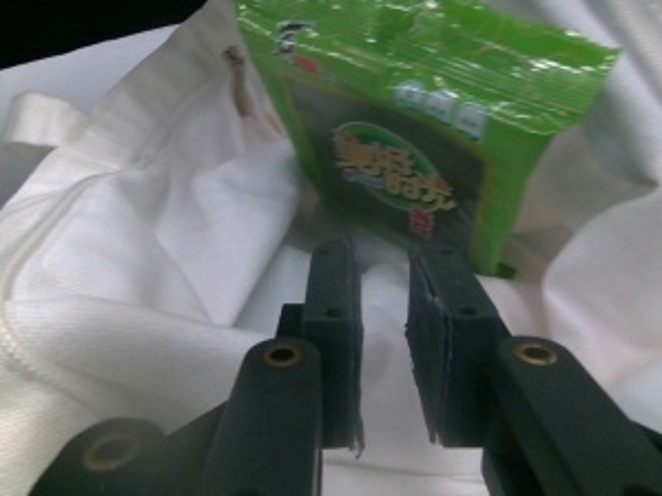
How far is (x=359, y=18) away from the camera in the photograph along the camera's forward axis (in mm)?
154

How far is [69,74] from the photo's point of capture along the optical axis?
0.398 metres

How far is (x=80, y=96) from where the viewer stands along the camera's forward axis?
1.243 ft

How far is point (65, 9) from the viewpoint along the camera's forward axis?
97.6cm

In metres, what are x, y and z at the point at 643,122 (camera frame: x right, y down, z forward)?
(0.091, -0.036, 0.137)

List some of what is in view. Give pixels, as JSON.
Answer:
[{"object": "packet", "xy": [426, 129]}]

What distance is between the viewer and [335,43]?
0.506ft

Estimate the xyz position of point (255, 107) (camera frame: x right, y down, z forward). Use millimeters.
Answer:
(-41, -76, 262)

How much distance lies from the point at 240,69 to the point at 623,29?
18.5 centimetres

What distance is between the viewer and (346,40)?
152 millimetres

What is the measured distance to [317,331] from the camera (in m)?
0.079

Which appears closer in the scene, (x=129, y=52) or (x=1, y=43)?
(x=129, y=52)

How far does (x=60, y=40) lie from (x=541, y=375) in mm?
1255

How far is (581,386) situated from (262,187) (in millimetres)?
188

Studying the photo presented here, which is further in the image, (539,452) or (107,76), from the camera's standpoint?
(107,76)

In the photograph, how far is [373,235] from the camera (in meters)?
0.242

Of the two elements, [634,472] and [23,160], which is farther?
[23,160]
